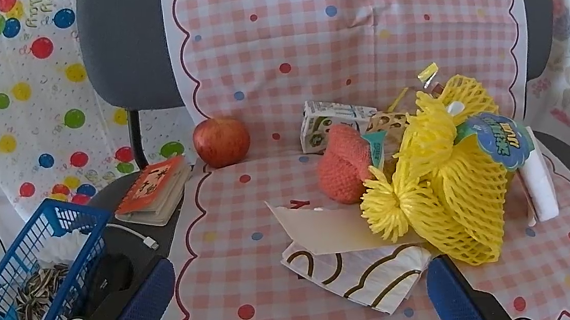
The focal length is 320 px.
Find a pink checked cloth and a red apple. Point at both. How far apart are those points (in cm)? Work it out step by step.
Pink checked cloth: at (286, 9), depth ≈ 37.6 cm
Red apple: at (220, 139), depth ≈ 42.4 cm
Offset across the image ≈ 19.0 cm
Depth offset = 42.4 - 37.6 = 4.8 cm
Total distance = sqrt(offset across the image^2 + depth offset^2) = sqrt(19.0^2 + 4.8^2) = 19.6 cm
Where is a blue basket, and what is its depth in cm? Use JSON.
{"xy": [53, 219], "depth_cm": 28.8}
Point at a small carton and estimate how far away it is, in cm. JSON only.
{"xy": [320, 114], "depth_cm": 41.8}
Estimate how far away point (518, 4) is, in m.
0.40
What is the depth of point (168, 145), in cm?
64.2
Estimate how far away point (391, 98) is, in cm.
47.3
